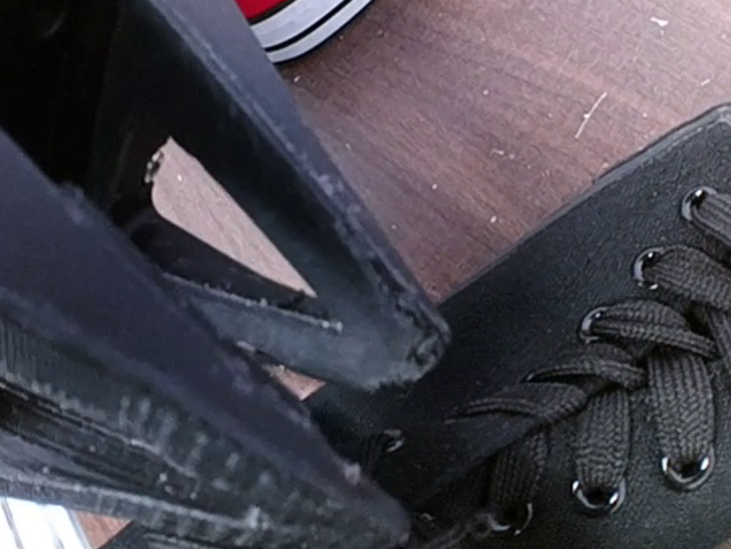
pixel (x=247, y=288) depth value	89 mm
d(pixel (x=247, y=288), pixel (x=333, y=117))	120 mm
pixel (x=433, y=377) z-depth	111 mm
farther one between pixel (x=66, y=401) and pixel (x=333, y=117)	pixel (x=333, y=117)
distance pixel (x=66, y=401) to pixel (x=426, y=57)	173 mm
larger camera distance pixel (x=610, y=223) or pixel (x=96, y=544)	pixel (x=96, y=544)
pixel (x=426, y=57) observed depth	183 mm
